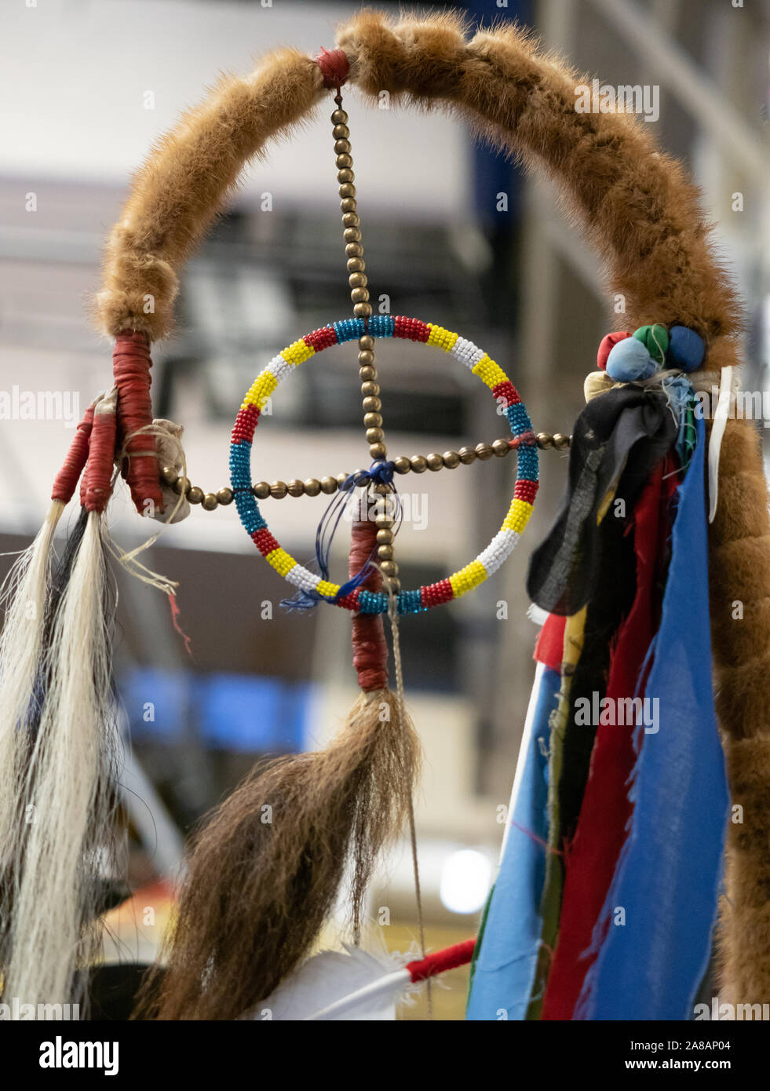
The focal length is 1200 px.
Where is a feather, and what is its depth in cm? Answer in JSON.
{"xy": [355, 985], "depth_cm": 44.6}
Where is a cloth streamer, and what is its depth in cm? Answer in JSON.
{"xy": [671, 808], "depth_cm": 42.7}
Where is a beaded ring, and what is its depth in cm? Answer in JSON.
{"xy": [416, 335], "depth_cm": 47.8}
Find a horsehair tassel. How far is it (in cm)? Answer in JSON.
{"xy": [290, 849], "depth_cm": 42.6}
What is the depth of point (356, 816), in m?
0.44
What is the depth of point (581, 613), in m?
0.45
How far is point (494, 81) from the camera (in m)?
0.47
